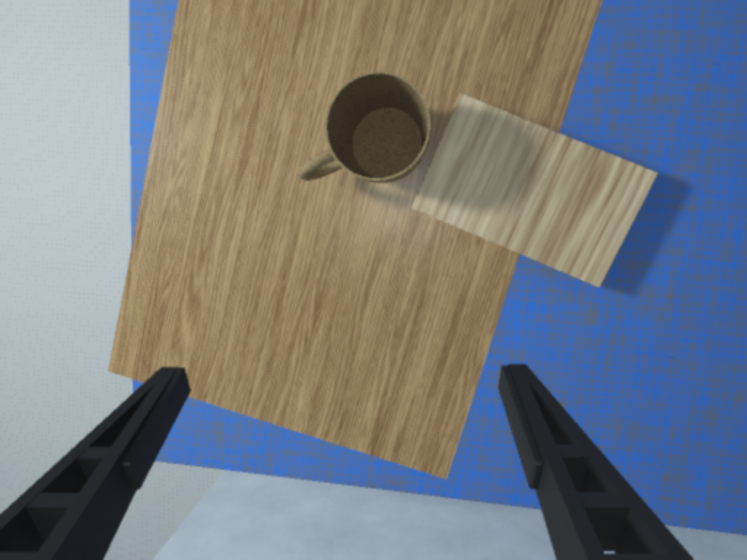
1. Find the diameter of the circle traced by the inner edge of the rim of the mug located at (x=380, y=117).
around 77 millimeters
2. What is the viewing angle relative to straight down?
around 10 deg
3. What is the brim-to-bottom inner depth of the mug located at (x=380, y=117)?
around 87 millimeters
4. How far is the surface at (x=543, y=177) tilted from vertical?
around 90 deg
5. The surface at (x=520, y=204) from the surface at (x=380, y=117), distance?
around 152 millimeters
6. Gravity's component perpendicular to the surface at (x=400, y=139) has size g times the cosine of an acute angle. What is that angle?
around 0 deg
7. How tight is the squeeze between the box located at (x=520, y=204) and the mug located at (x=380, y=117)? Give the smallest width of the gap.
around 8 millimeters
